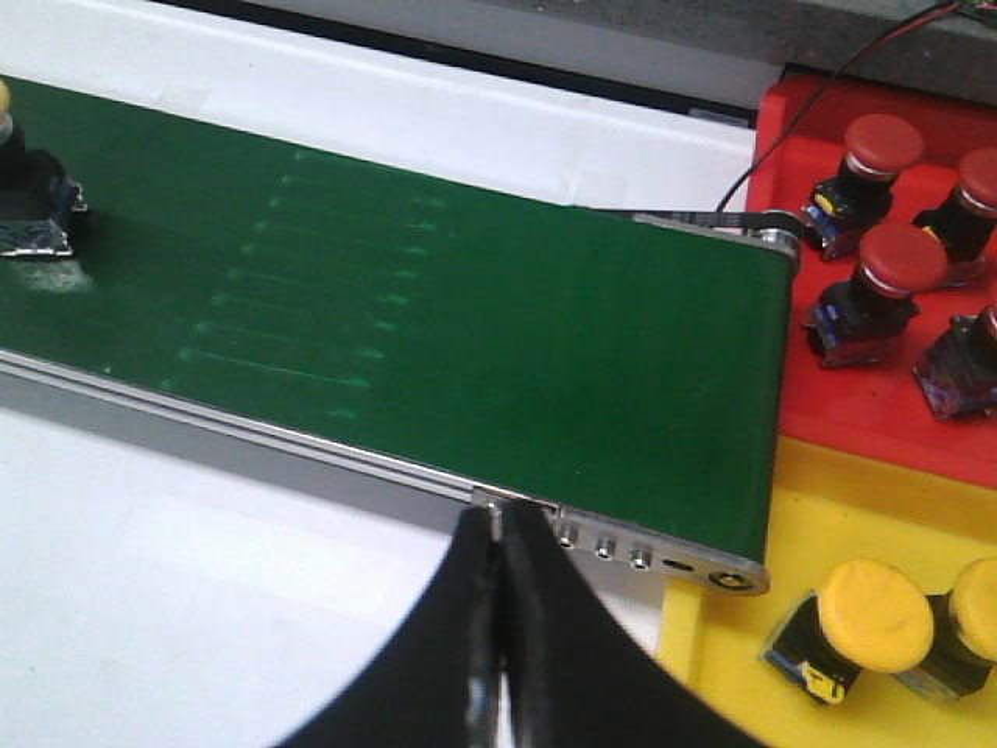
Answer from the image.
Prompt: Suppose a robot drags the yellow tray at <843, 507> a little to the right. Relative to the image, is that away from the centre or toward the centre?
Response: away from the centre

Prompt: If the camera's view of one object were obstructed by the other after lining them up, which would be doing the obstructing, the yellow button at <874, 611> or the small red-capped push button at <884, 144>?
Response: the yellow button

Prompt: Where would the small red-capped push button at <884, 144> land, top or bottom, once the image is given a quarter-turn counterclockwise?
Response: top

